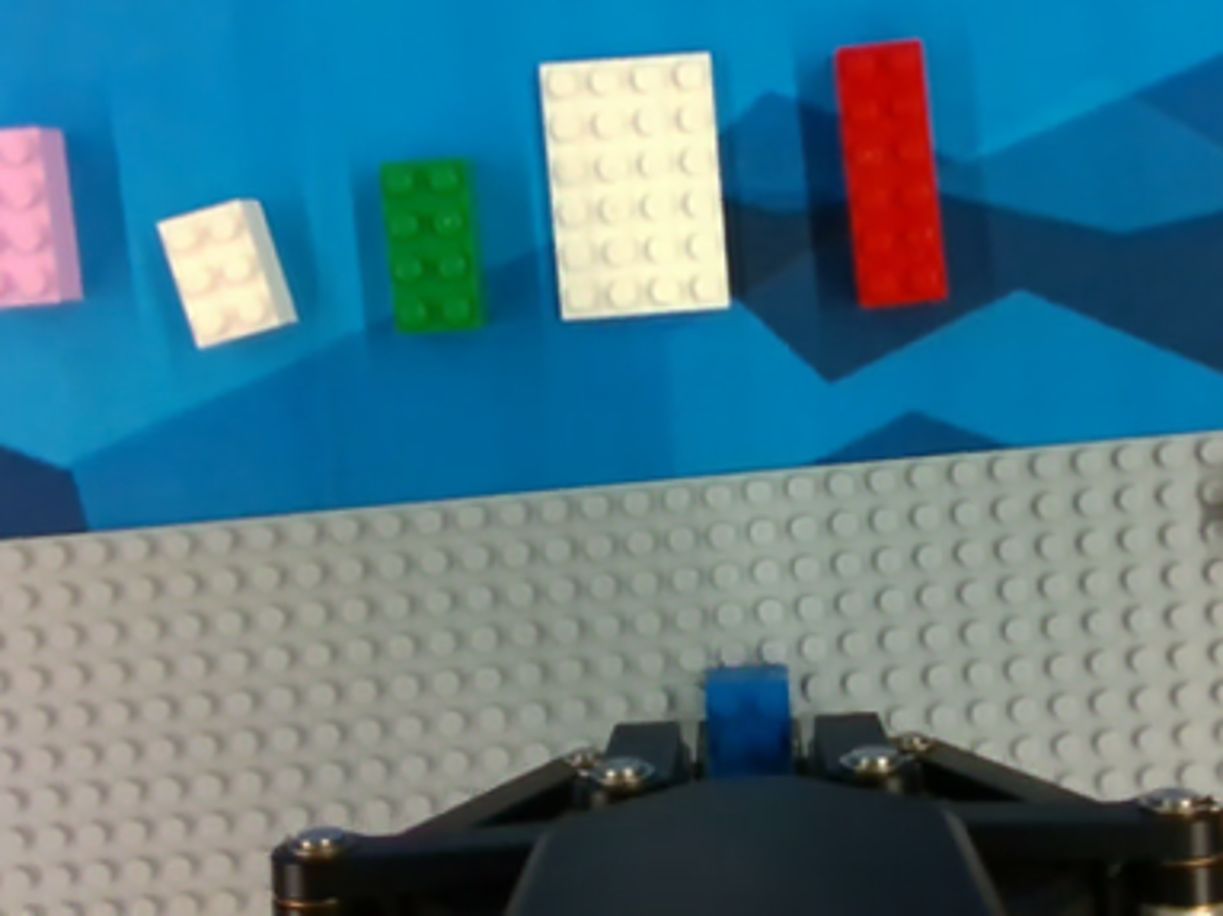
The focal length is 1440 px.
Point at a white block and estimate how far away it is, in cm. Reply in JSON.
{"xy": [633, 161], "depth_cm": 26.9}
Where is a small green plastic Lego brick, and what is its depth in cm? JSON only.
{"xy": [426, 186], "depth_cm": 26.5}
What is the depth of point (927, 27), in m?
0.27
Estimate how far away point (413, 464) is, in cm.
28.0
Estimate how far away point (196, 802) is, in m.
0.29
